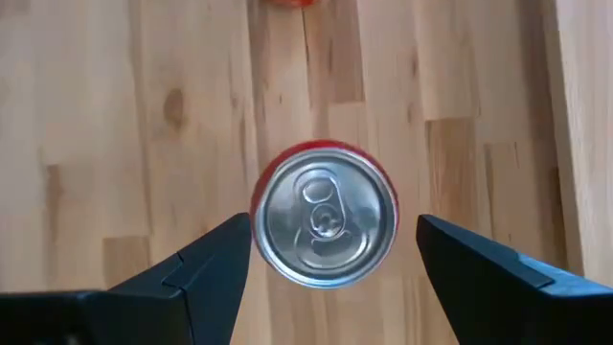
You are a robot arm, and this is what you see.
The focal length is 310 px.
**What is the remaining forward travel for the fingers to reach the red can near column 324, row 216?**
0.9 centimeters

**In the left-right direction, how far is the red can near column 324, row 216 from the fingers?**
left: 0.6 centimeters

